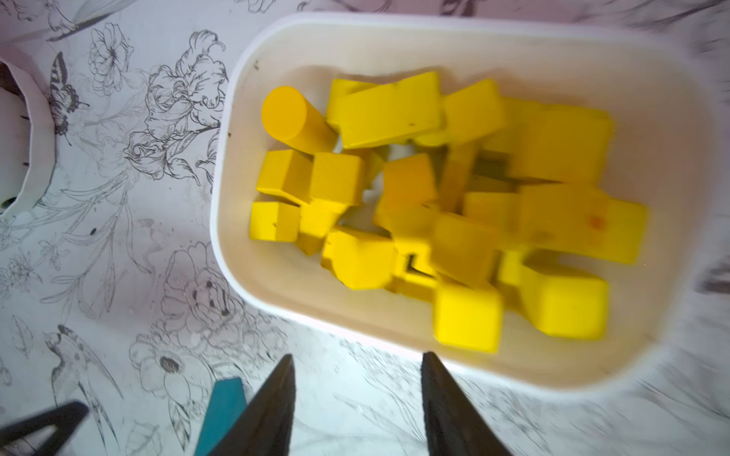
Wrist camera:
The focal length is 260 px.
Does the left half of the photo contain less or more of the white bin at x=609, y=70 than the right half? Answer: less
Cropping in from just one edge, from which edge, top or bottom, would the yellow block at x=292, y=121 survive longer than the yellow cross-marked cube at x=275, y=217? Answer: bottom
With sorted(objs, key=lambda o: -o.x), would the white bin at x=609, y=70 appear before or after a detection at the image's centre column? Answer: before
